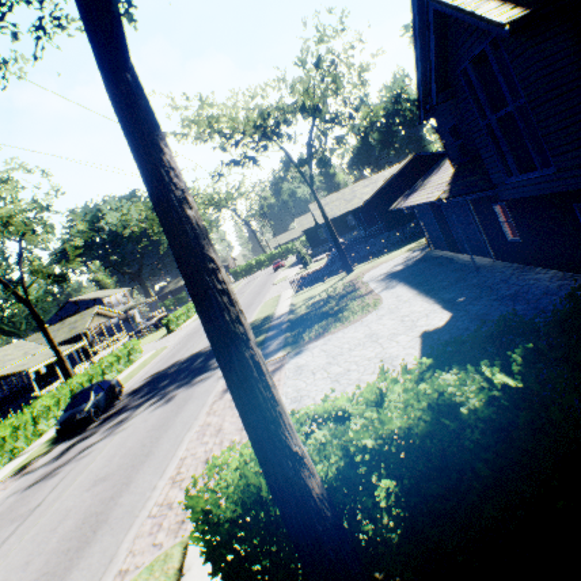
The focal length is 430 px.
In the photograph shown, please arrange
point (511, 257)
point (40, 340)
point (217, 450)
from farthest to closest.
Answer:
point (40, 340) > point (511, 257) > point (217, 450)

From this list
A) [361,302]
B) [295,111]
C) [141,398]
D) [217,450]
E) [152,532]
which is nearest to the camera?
[152,532]

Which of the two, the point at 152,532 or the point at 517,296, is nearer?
the point at 152,532

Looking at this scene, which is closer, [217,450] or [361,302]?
[217,450]

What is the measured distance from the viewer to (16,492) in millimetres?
18268

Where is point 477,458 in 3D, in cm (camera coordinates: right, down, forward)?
(231, 203, 550)

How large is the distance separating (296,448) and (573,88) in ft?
29.6

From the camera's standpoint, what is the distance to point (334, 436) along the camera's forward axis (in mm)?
5675

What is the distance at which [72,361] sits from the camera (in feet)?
175

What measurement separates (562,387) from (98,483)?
14.3m

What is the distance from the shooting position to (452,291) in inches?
673

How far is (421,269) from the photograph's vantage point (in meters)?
23.5

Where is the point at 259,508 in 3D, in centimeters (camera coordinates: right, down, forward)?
(-36, 264, 567)

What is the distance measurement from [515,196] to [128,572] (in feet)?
42.1

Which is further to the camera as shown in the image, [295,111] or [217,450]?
[295,111]

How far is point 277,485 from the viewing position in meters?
5.30

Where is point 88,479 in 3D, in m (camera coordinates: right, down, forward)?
(-6.76, 6.29, 15.74)

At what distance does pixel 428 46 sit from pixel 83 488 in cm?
1730

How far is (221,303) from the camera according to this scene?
518 centimetres

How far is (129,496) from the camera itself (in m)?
12.8

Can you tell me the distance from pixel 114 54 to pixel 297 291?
3140 cm

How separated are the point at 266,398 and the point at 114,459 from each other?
535 inches

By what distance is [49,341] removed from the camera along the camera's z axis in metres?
37.3
